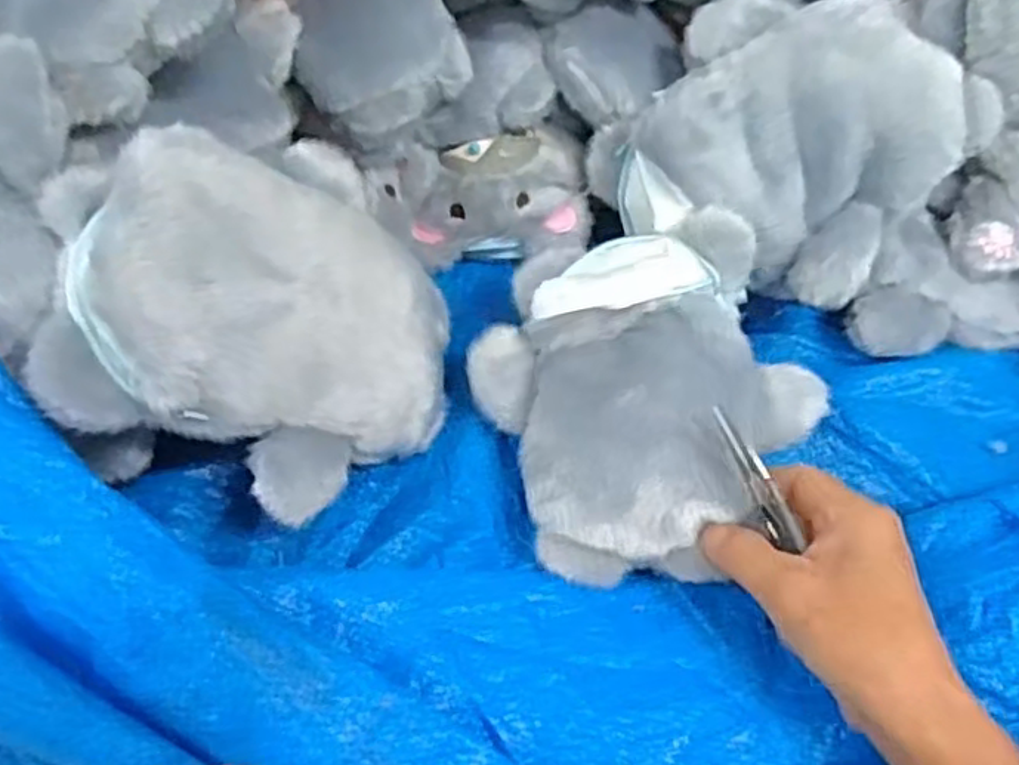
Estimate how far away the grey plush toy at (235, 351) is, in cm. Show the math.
Endpoints: (32, 340), (449, 340)
Actual size ≈ 19.7 cm
Size in the image = 449 − 32 = 417 px
Focal length ≈ 900 px
Depth = focal length × actual size / size in the image = 900 × 19.7 / 417 = 42.5 cm
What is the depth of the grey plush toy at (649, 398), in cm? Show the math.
Endpoints: (579, 256), (709, 578)
Actual size ≈ 16.4 cm
Size in the image = √((709 − 579)² + (578 − 256)²) = 347 px
Depth = focal length × actual size / size in the image = 900 × 16.4 / 347 = 42.5 cm
